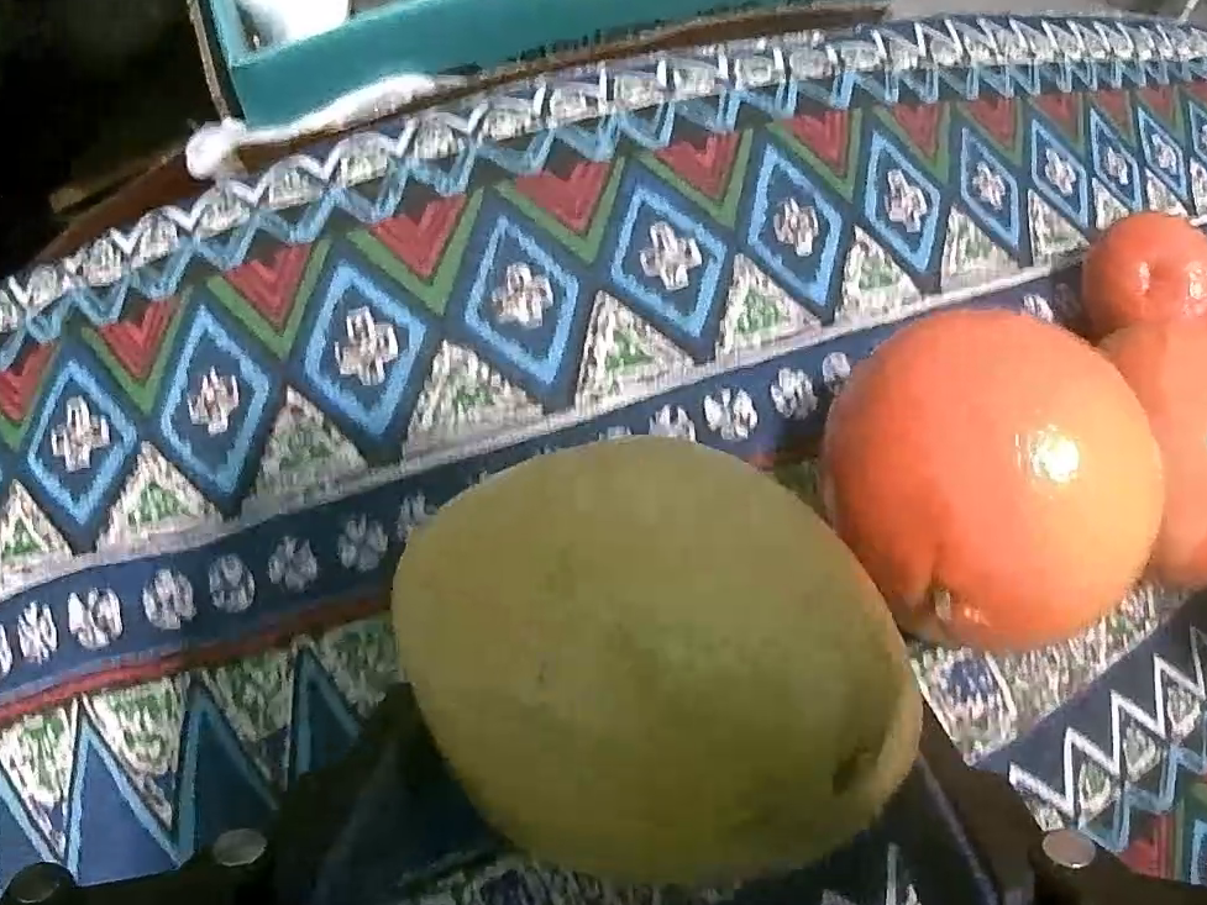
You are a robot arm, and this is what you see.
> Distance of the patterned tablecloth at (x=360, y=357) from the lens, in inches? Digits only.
6.0
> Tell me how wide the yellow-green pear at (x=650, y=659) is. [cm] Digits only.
5.8
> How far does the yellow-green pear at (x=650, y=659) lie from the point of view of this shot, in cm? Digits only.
8.3
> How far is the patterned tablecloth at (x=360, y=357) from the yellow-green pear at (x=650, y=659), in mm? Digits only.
105
